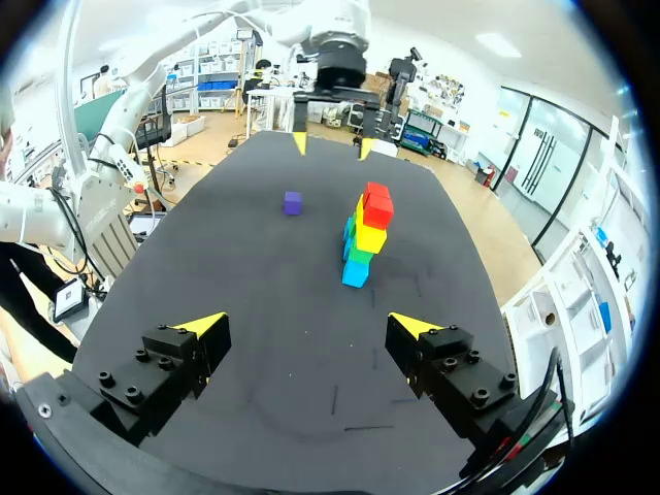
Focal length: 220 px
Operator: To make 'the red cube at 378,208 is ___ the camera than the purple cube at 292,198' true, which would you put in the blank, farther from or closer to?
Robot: closer to
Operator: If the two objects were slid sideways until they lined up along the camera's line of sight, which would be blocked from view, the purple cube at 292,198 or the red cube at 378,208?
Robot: the purple cube
